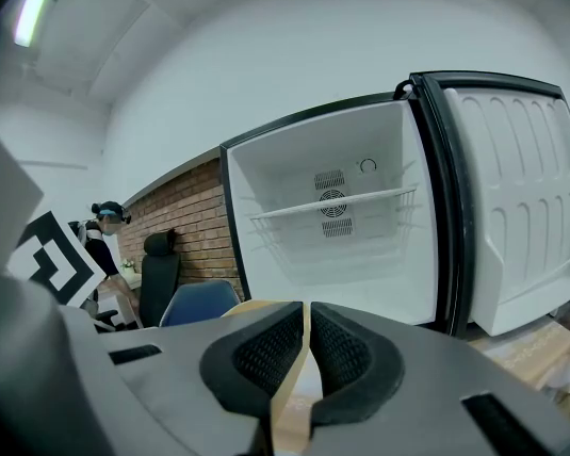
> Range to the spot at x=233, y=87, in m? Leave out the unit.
0.657
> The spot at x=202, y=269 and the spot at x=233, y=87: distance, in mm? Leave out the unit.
1078
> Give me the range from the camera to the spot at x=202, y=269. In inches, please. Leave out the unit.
40.3
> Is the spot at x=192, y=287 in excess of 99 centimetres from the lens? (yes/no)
no
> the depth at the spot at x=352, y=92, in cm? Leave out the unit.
48.1
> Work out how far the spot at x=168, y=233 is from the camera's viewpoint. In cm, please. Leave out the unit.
97.9
